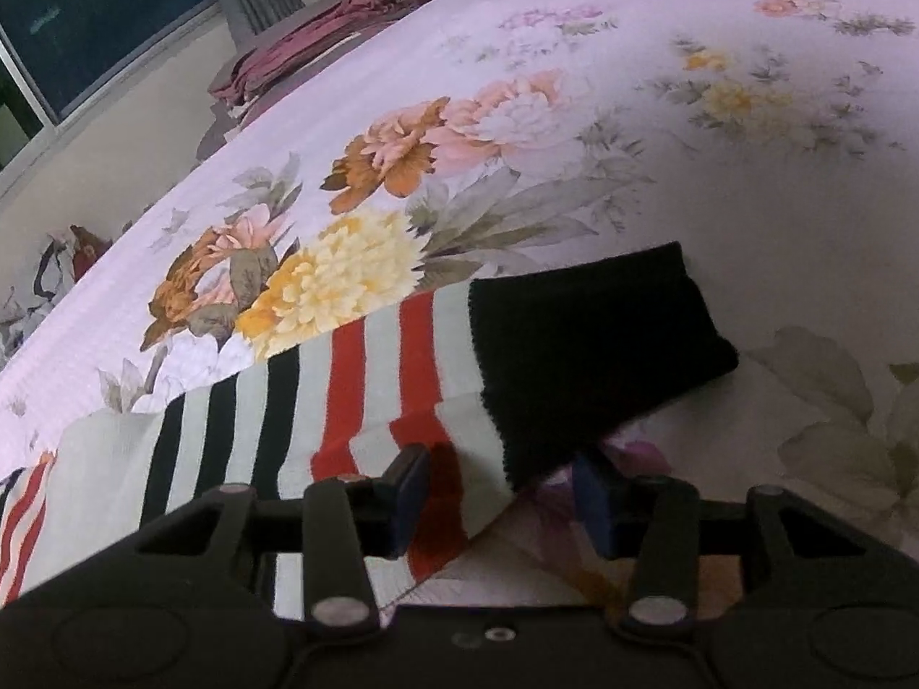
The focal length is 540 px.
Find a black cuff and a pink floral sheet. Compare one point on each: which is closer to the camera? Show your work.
Black cuff: at (587, 353), depth ≈ 17.1 cm
Pink floral sheet: at (804, 165), depth ≈ 19.6 cm
Comparison: 17.1 < 19.6
Closer: black cuff
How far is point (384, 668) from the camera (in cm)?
4.7
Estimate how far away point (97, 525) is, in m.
0.20
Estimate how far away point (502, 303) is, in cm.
19.2
